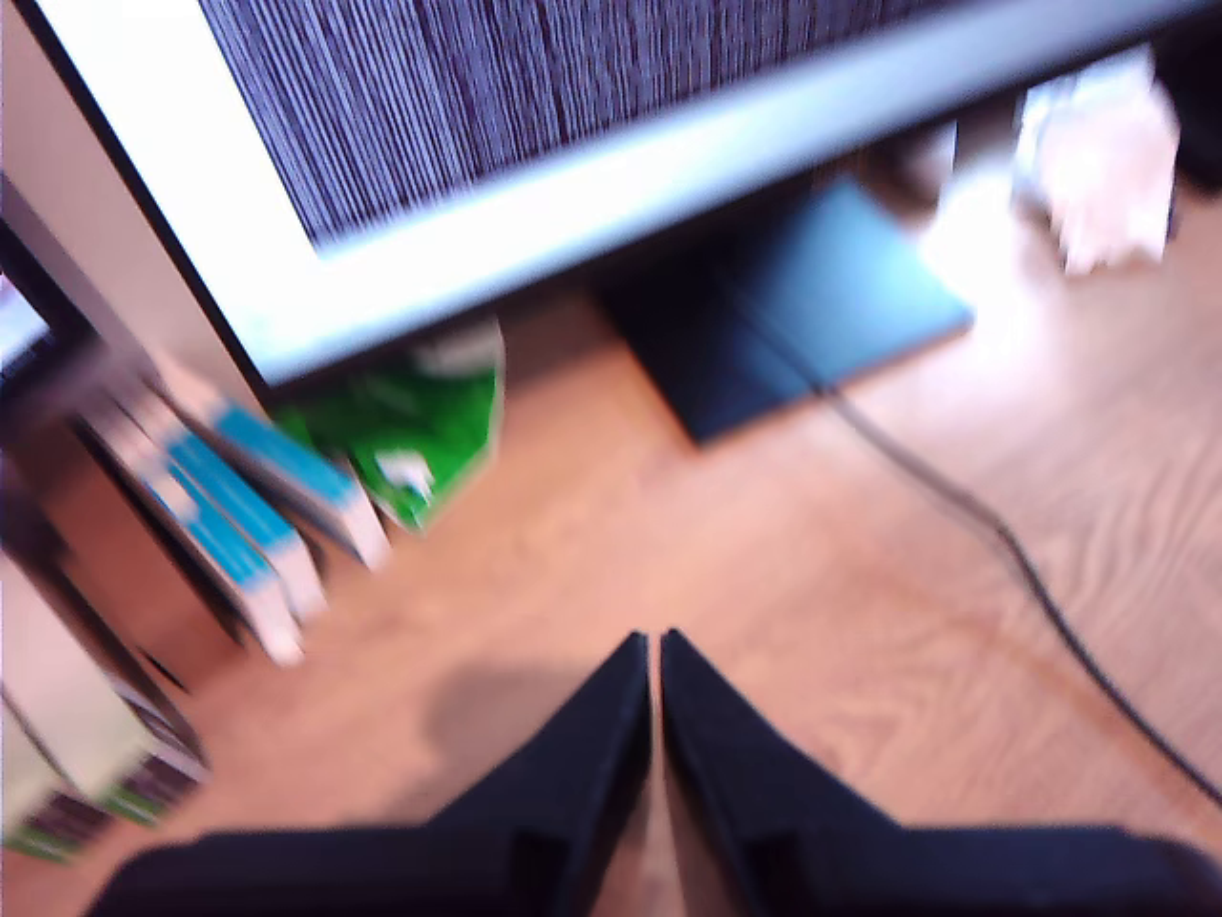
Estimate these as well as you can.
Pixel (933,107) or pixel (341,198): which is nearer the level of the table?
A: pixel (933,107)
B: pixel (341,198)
A
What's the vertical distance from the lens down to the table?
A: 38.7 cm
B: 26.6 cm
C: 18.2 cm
A
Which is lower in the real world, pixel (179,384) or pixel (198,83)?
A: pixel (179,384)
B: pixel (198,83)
A
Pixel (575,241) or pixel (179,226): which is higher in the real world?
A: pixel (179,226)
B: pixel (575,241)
A
